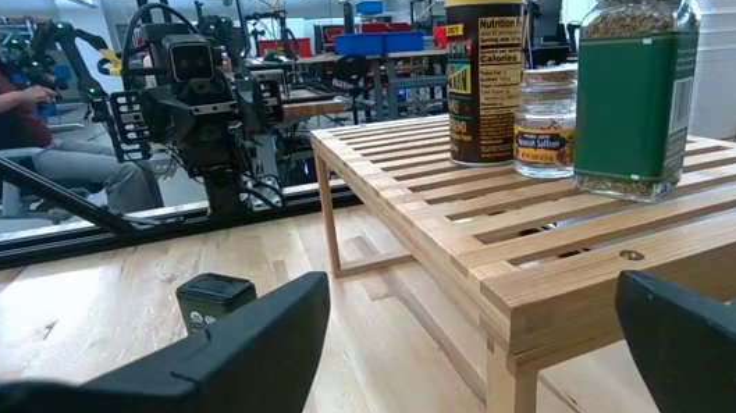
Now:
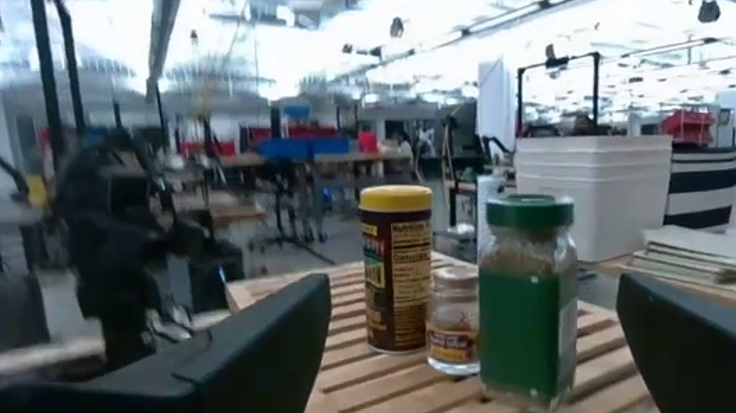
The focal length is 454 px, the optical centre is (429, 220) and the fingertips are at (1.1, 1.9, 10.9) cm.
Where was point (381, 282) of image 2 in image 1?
[467, 88]
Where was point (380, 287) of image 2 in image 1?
[465, 93]
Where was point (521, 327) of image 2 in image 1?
[625, 102]
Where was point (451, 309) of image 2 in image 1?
[543, 107]
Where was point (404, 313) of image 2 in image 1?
[491, 122]
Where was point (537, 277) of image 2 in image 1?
[651, 38]
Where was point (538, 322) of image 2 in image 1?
[648, 92]
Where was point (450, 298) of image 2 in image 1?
[542, 92]
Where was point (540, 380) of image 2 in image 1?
[643, 163]
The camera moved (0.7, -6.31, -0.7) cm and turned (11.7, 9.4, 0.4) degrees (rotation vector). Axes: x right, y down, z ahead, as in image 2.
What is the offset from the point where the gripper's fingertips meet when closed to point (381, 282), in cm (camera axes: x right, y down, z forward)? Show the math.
Same point in image 1: (467, 88)
Lens distortion: small
Without the rotation = (467, 88) rotated by (-11.7, -9.4, -0.4) degrees = (391, 184)
Parallax in y = 184 − 282 = -98 px
Pixels from centre = 184 − 220 = -36 px
Depth = (focal length × move down − pixels from centre × move ahead) / parallax = (454 × (-6.31) − (-36) × (-0.7)) / (-98) = (-2864.74 − 25.2) / (-98) = -2889.94 / (-98) = 29.5 cm
Right of the camera = (x − centre x) × depth / focal length = (381 − 429) × 29.5 / 454 = -3.1 cm
Down from the camera = (y − centre y) × depth / focal length = (282 − 220) × 29.5 / 454 = 4.0 cm
Offset = (right, down, depth) − fingertips = (-3.1, 4.0, 29.5) − (1.1, 1.9, 10.9) = (-4.2, 2.1, 18.6) cm
Between the fingers? no
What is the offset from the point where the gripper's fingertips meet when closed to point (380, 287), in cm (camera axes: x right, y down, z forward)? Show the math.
Same point in image 1: (465, 93)
Lens distortion: small
Without the rotation = (465, 93) rotated by (-11.7, -9.4, -0.4) degrees = (390, 189)
Parallax in y = 189 − 287 = -98 px
Pixels from centre = 189 − 220 = -31 px
Depth = (focal length × move down − pixels from centre × move ahead) / parallax = (454 × (-6.31) − (-31) × (-0.7)) / (-98) = (-2864.74 − 21.7) / (-98) = -2886.44 / (-98) = 29.5 cm
Right of the camera = (x − centre x) × depth / focal length = (380 − 429) × 29.5 / 454 = -3.2 cm
Down from the camera = (y − centre y) × depth / focal length = (287 − 220) × 29.5 / 454 = 4.4 cm
Offset = (right, down, depth) − fingertips = (-3.2, 4.4, 29.5) − (1.1, 1.9, 10.9) = (-4.3, 2.5, 18.6) cm
Between the fingers? no
